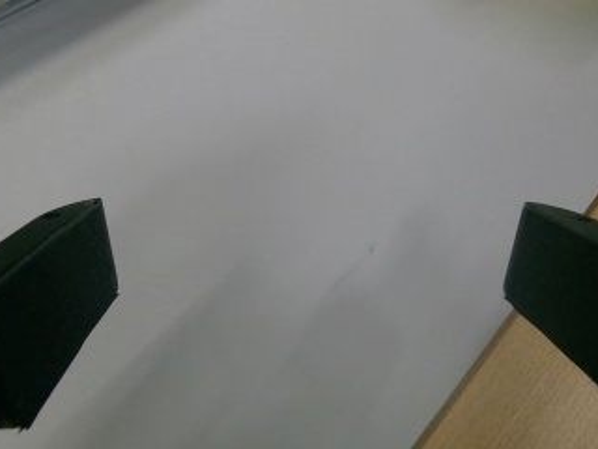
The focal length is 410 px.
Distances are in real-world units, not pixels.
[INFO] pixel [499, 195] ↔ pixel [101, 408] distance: 0.147 m
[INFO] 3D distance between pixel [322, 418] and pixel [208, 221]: 0.072 m
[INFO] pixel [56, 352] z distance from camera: 0.071 m
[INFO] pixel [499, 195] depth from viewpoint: 0.149 m
